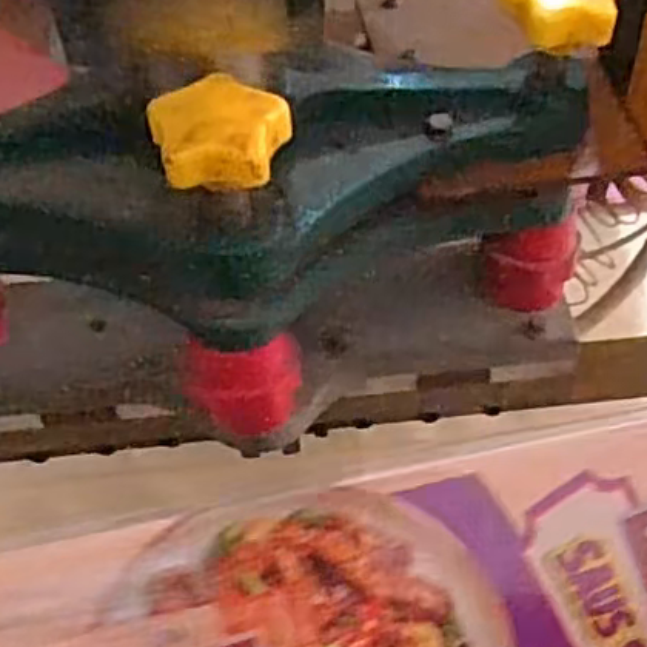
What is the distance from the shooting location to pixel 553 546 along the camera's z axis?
9.94 inches

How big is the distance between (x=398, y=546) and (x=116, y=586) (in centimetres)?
7.5

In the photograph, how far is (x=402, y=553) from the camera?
24.8cm

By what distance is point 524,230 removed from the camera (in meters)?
0.35

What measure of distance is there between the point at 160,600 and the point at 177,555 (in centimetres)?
1.3

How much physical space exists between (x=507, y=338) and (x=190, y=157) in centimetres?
16.9

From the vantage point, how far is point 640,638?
25.6 centimetres

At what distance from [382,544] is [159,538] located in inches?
2.32

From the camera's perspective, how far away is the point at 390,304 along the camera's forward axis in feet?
1.17

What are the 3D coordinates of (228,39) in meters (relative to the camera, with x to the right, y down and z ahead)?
(-0.026, -0.079, 0.283)

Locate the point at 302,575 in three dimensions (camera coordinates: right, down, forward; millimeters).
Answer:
(-6, 68, 247)

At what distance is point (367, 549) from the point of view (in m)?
0.25

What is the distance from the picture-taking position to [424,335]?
0.37 m

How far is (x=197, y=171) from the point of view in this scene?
0.26 metres

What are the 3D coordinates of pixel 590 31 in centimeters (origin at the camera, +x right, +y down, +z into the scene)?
(8.4, -9.0, 30.0)

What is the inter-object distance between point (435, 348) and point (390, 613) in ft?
0.48

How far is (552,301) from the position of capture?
0.38 m
